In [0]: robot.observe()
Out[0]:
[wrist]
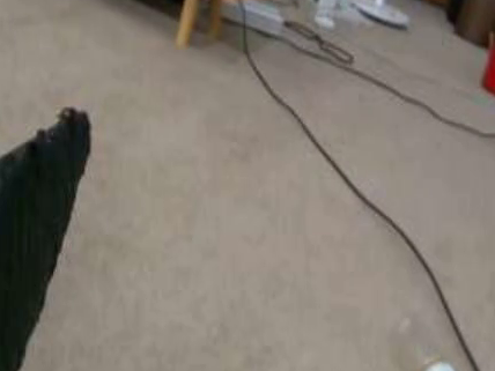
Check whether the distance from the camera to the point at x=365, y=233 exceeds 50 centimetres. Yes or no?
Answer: yes
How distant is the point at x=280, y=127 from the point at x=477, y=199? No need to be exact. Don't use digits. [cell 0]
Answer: forty-six centimetres
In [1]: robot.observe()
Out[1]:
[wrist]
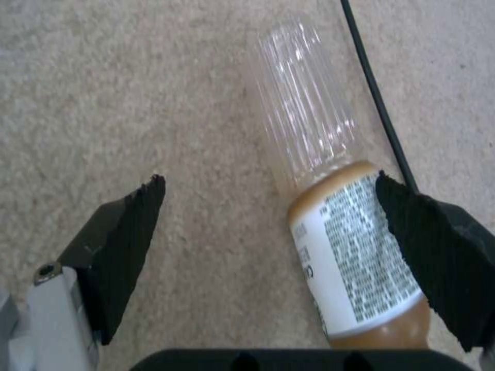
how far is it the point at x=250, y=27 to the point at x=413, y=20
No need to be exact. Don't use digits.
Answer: sixteen centimetres
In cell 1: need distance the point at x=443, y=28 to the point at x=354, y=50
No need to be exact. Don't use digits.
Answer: eleven centimetres
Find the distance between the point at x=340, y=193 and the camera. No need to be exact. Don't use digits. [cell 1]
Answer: twelve centimetres
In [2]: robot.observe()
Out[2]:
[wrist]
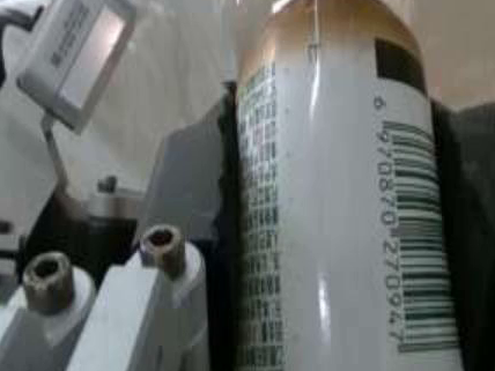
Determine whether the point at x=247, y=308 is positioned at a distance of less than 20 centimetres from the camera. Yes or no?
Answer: yes
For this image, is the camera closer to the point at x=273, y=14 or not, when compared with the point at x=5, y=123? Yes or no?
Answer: yes
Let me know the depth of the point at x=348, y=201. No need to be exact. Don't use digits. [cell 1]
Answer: twelve centimetres
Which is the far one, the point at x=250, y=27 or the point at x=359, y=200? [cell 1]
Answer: the point at x=250, y=27
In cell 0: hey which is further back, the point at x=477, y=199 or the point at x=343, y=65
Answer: the point at x=343, y=65
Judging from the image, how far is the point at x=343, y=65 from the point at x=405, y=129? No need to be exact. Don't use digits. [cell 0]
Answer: thirty-seven centimetres
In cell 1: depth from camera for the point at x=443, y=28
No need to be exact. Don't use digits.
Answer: twenty-three centimetres
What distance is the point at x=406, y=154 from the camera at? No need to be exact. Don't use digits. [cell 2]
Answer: ten centimetres
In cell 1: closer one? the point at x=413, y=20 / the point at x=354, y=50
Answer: the point at x=354, y=50
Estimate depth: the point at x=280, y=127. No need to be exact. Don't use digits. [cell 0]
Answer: one hundred twenty-four centimetres
